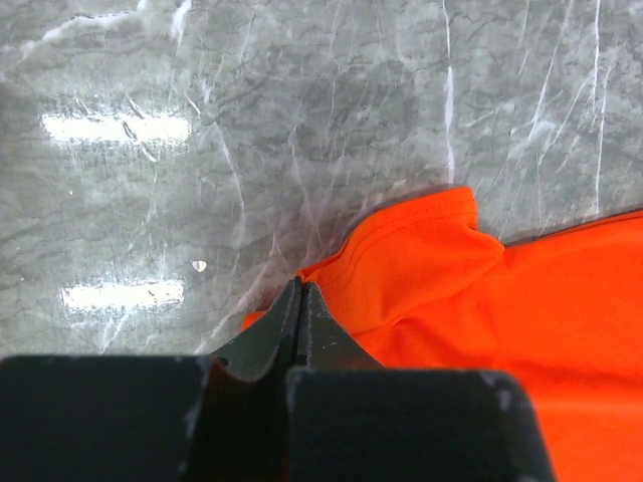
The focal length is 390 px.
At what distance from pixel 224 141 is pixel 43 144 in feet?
0.267

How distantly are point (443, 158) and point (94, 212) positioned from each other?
7.42 inches

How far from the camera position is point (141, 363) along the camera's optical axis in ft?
0.111

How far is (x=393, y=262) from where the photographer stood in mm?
224

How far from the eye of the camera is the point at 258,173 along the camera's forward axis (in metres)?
0.205

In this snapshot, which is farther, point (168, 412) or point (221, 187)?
point (221, 187)

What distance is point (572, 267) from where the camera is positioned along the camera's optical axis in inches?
10.55

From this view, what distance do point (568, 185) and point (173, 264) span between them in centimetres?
24.7

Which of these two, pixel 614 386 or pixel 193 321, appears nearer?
pixel 193 321

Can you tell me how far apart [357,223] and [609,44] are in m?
0.186

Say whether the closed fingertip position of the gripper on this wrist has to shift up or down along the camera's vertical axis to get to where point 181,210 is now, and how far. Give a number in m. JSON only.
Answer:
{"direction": "up", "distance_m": 0.035}

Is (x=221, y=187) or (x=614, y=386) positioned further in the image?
(x=614, y=386)

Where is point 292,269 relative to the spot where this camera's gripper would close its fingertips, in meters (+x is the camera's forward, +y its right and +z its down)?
(0.074, -0.010, -0.003)

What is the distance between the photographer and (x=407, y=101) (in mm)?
213

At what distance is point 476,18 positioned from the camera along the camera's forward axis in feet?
0.689

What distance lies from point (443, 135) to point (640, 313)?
0.215 m

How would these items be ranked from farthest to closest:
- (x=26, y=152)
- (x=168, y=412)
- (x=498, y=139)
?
1. (x=498, y=139)
2. (x=26, y=152)
3. (x=168, y=412)

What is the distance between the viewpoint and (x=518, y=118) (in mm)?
232

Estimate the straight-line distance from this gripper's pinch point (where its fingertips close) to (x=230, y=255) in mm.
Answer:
77

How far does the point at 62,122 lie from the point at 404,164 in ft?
0.563

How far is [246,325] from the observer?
22.2cm

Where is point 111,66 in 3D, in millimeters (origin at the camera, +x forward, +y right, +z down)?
(177, -95, -80)

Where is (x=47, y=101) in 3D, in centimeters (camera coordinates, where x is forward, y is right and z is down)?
(17.4, -12.2, -6.4)

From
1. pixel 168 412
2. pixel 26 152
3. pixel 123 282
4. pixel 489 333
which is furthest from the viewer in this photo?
pixel 489 333

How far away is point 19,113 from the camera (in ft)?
0.569

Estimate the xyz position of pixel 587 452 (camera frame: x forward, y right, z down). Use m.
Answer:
(0.312, 0.214, 0.168)

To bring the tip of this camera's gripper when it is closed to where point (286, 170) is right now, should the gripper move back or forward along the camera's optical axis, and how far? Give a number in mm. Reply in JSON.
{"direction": "forward", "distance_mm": 59}
